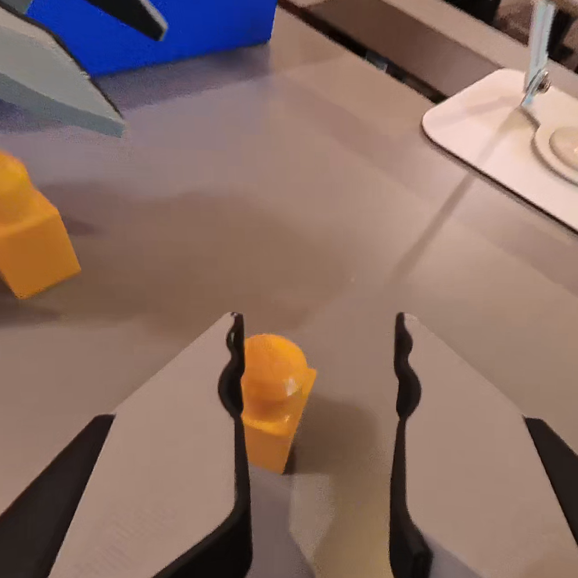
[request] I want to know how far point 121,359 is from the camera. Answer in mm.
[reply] Approximately 217 mm.
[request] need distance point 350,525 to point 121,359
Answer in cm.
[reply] Approximately 12.5 cm.
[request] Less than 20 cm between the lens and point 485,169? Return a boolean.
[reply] False
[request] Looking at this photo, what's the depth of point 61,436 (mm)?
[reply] Approximately 190 mm.
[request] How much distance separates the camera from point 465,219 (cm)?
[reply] Approximately 31.0 cm.
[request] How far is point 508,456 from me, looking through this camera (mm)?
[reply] Approximately 77 mm.
